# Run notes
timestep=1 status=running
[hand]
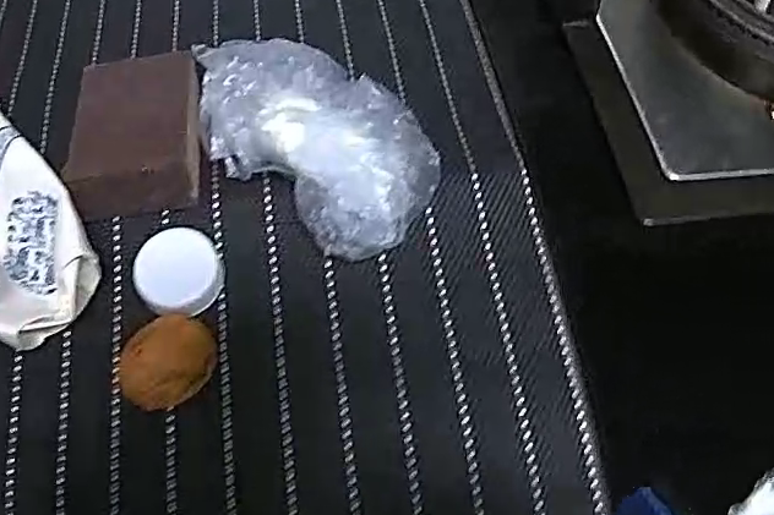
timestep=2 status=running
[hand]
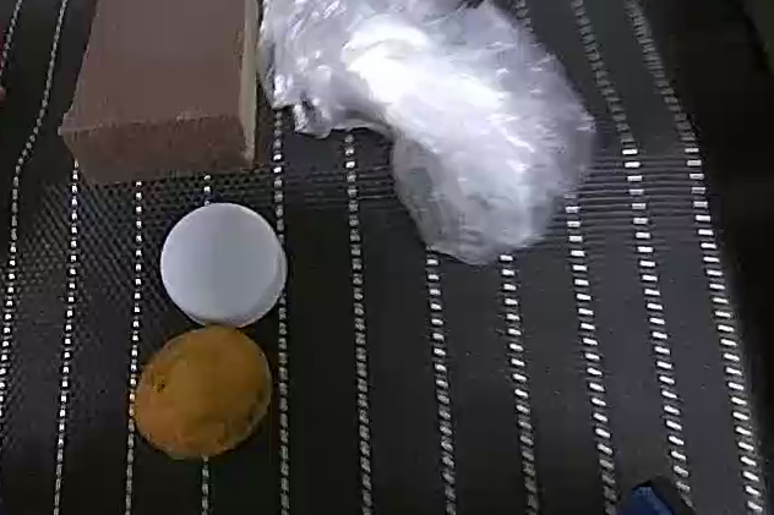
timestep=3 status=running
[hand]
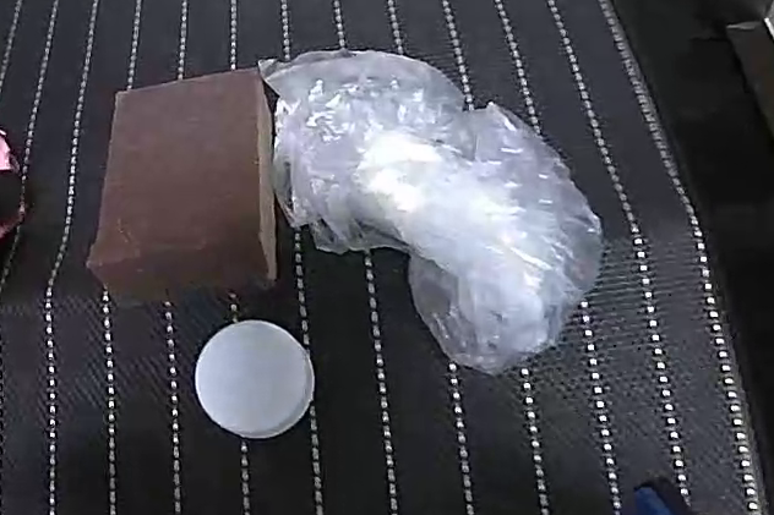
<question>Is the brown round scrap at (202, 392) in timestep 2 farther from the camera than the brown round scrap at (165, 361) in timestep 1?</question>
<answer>no</answer>
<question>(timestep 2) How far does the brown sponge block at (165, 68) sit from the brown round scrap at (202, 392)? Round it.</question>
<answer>9 centimeters</answer>
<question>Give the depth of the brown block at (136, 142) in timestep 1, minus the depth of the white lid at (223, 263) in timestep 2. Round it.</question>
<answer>9 centimeters</answer>
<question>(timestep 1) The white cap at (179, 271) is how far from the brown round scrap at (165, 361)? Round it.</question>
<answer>3 centimeters</answer>
